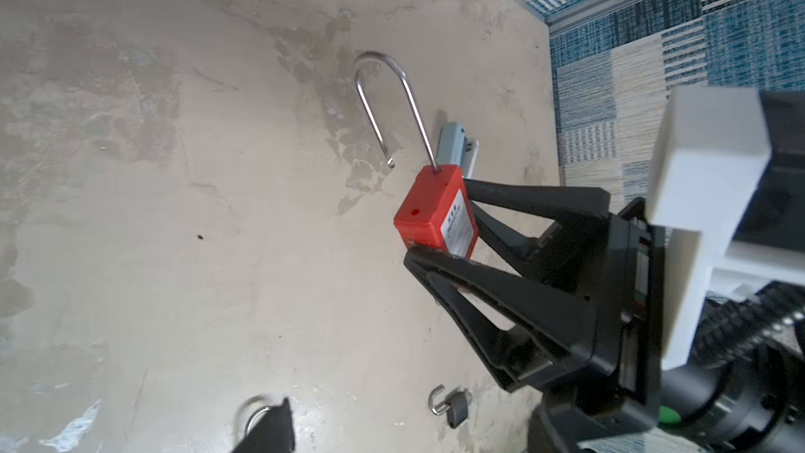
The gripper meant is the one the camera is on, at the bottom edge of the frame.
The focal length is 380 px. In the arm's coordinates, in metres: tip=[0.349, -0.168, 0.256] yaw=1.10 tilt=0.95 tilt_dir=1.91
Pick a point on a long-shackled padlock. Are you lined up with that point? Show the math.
Long-shackled padlock: pixel (433, 221)
Where the gripper would land if lowered vertically: (162, 334)
Offset right in the image ≈ 0.051 m
Offset up in the image ≈ 0.059 m
Image right, in the arm's axes = (cos(yaw), sin(yaw)) = (cos(1.10), sin(1.10)) = (0.454, 0.891)
Image up, in the arm's axes = (-sin(yaw), cos(yaw)) = (-0.891, 0.454)
Move = offset right · image right + offset up · image up = 0.051 · (0.454, 0.891) + 0.059 · (-0.891, 0.454) = (-0.029, 0.072) m
Target = tip + move = (0.349, -0.168) + (-0.029, 0.072) = (0.320, -0.096) m
Distance to move = √((-0.029)² + 0.072²) = 0.078 m
Lined up (within 0.02 m)? 0.078 ≥ 0.02, so no
